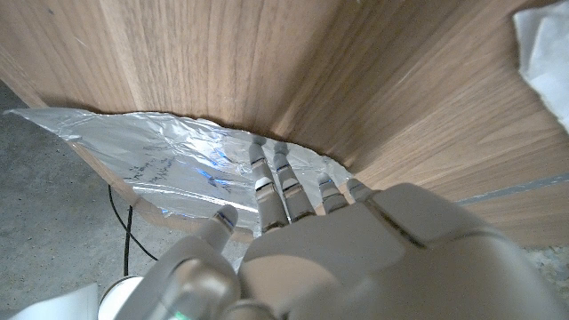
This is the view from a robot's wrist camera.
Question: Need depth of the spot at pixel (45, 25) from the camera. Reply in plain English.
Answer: In camera coordinates, the spot at pixel (45, 25) has a depth of 4.6 inches.

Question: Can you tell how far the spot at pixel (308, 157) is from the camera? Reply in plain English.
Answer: The spot at pixel (308, 157) has a depth from the camera of 7.1 inches.

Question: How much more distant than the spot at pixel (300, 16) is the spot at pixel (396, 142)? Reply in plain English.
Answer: The spot at pixel (396, 142) sits deeper in the scene than the spot at pixel (300, 16), by 2.7 inches.

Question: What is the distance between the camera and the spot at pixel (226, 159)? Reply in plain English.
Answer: The depth of the spot at pixel (226, 159) is 7.2 inches.

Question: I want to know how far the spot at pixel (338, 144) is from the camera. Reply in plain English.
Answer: The z-distance from the camera to the spot at pixel (338, 144) is 6.9 inches.

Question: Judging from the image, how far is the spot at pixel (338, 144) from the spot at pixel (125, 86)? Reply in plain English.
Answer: The Euclidean distance from the spot at pixel (338, 144) to the spot at pixel (125, 86) measures 6.8 inches.

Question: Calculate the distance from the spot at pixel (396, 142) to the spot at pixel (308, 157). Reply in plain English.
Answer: Between the spot at pixel (396, 142) and the spot at pixel (308, 157), the distance is 2.9 inches.

